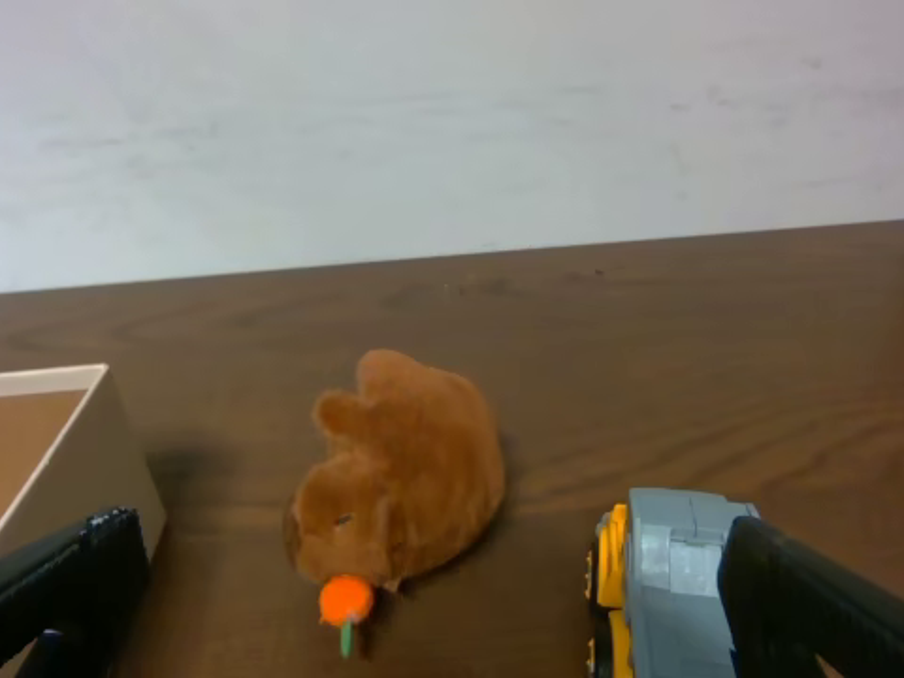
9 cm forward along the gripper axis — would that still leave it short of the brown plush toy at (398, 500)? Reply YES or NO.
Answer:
YES
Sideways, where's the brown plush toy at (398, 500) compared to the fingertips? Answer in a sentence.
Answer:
The lateral offset of the brown plush toy at (398, 500) from the gripper fingertips is 1.2 cm to the left.
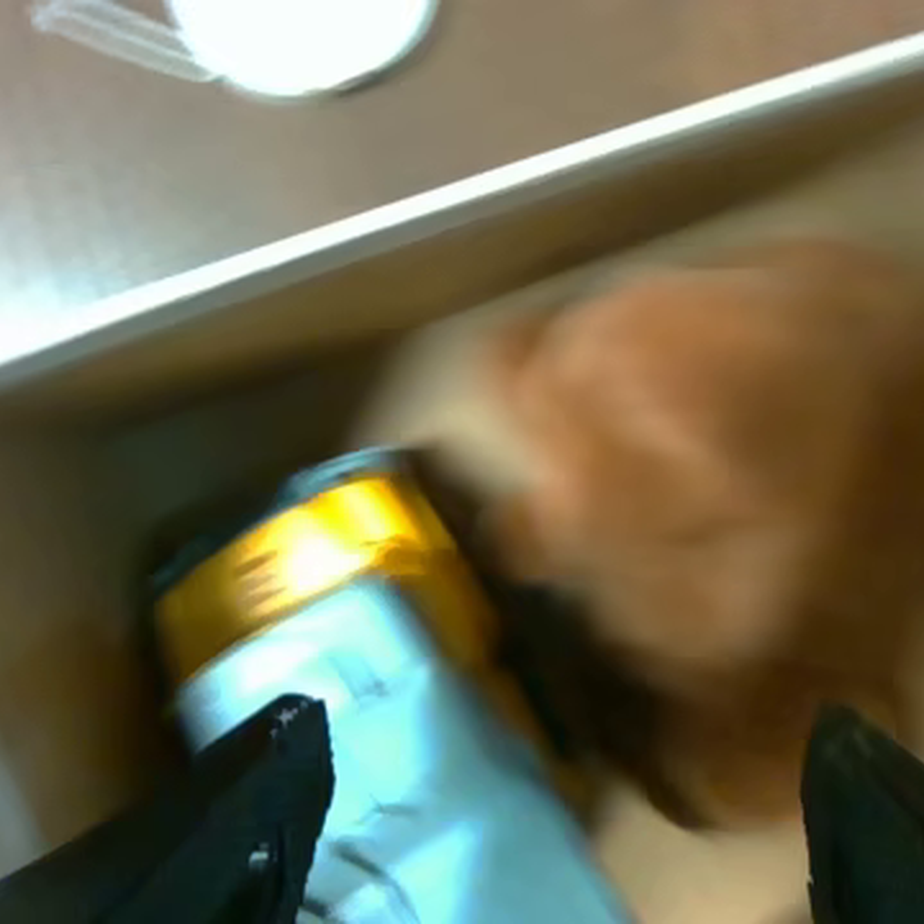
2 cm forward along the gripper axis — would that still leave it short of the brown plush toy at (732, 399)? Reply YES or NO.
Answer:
YES
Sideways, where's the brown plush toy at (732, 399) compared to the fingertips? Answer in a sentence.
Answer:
The lateral offset of the brown plush toy at (732, 399) from the gripper fingertips is 2.8 cm to the right.
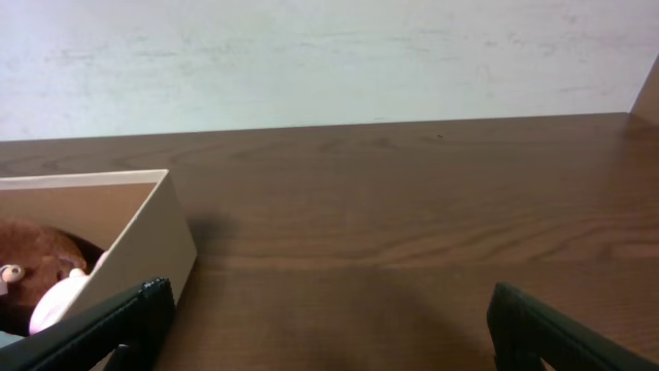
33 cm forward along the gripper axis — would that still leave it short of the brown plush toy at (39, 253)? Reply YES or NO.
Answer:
NO
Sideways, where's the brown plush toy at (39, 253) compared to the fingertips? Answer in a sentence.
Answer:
The lateral offset of the brown plush toy at (39, 253) from the gripper fingertips is 22.7 cm to the left.
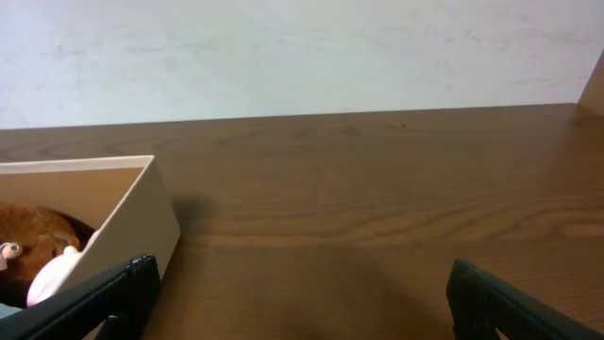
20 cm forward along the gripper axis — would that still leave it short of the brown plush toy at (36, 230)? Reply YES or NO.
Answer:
NO
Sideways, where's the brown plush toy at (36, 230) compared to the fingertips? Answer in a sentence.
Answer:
The lateral offset of the brown plush toy at (36, 230) from the gripper fingertips is 22.8 cm to the left.
